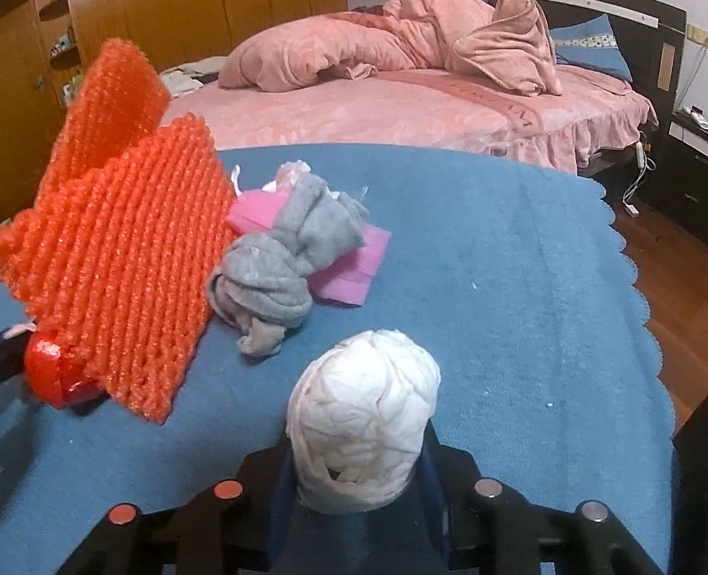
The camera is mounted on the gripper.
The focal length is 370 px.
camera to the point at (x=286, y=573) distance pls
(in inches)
Close to 3.6in.

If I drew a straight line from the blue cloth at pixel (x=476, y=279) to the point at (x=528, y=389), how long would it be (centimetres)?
Straight line: 7.1cm.

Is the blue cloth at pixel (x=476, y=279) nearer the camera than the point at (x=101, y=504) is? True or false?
false

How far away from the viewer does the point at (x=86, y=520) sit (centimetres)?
Maybe 9.9cm.

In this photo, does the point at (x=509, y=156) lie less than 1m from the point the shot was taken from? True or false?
true

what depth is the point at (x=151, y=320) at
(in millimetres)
The depth is 140mm.

